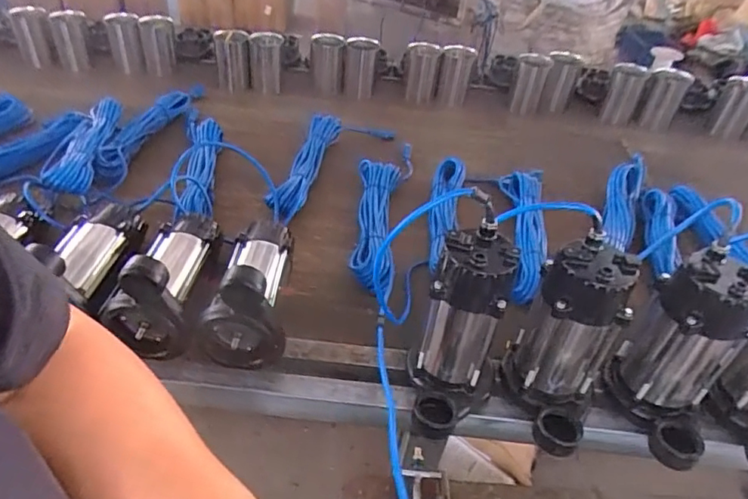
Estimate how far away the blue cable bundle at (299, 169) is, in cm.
110.0
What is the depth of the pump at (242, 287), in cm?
78.5
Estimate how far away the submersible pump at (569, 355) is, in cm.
65.3
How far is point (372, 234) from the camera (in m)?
0.955
